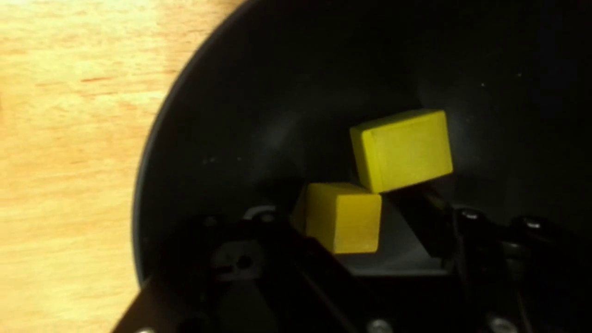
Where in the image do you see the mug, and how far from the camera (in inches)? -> I don't see the mug anywhere in the frame.
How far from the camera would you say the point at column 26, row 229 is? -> Looks like 6.2 inches.
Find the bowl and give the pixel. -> column 222, row 120
